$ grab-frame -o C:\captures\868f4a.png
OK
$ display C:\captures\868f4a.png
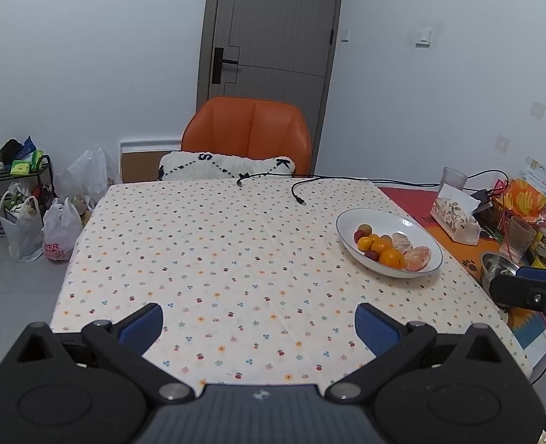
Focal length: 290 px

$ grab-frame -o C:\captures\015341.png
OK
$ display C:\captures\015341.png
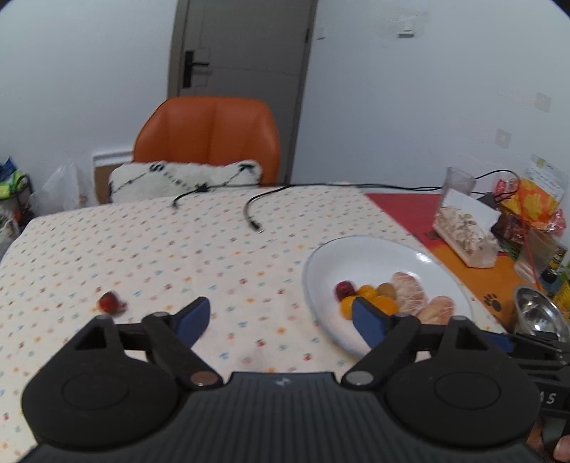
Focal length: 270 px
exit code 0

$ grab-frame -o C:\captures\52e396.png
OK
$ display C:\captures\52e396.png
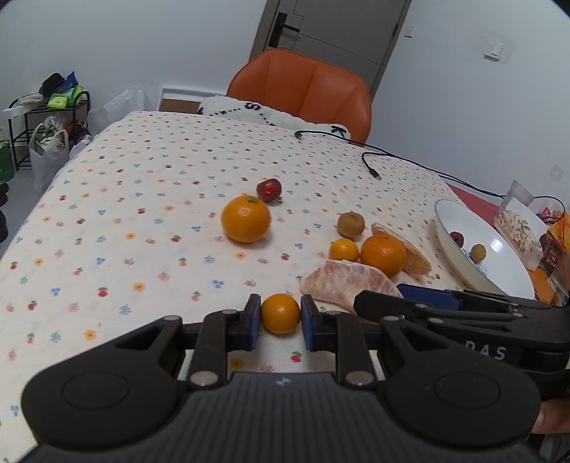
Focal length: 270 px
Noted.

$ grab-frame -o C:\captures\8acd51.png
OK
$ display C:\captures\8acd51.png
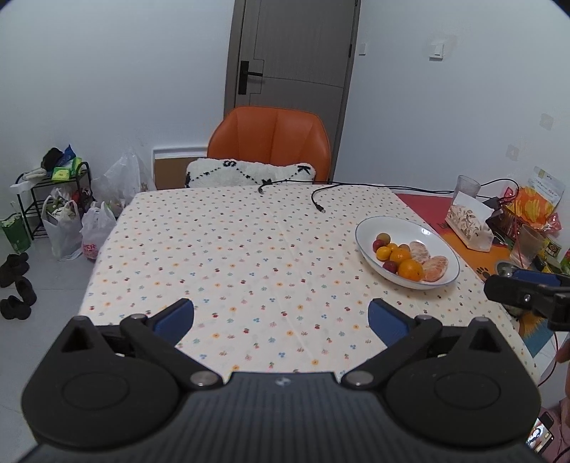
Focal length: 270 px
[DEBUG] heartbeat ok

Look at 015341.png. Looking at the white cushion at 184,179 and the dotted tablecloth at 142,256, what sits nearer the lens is the dotted tablecloth.
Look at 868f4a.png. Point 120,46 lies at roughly 4.5 ft from the camera.
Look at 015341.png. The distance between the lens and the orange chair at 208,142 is 2.7 ft.
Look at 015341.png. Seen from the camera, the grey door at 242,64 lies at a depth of 4.5 ft.
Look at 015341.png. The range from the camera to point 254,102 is 2.6 ft.
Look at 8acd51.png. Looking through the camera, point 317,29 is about 4.7 ft away.
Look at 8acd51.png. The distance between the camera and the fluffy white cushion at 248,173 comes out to 3.1 ft.
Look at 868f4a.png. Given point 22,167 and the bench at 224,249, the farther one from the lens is point 22,167.
